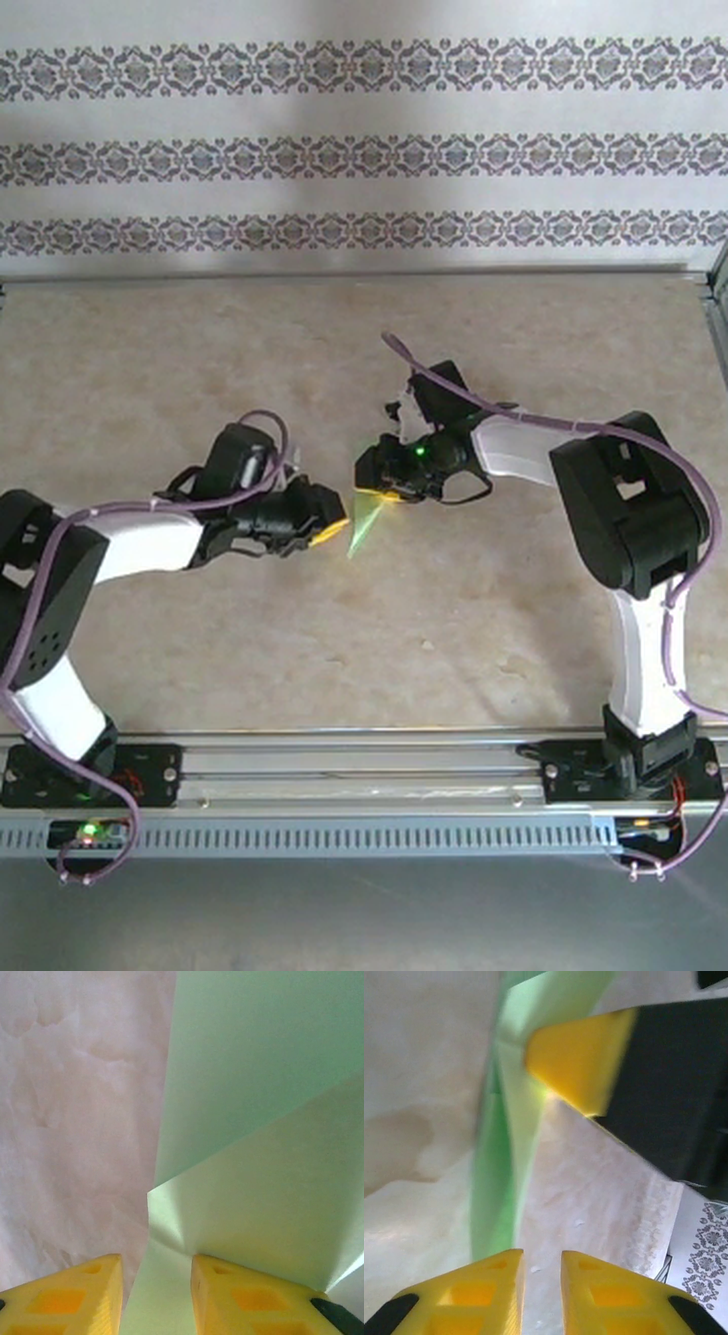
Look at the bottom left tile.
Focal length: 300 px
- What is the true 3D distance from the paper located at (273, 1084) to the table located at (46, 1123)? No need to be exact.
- 4 inches
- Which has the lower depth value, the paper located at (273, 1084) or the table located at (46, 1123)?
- The paper
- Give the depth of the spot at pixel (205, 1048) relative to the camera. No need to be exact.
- 3 inches
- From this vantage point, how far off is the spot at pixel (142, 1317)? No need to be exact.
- 4 inches
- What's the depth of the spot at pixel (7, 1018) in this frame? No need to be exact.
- 5 inches
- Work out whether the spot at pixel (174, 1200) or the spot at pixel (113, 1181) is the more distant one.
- The spot at pixel (113, 1181)
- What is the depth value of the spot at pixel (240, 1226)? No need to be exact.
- 3 inches
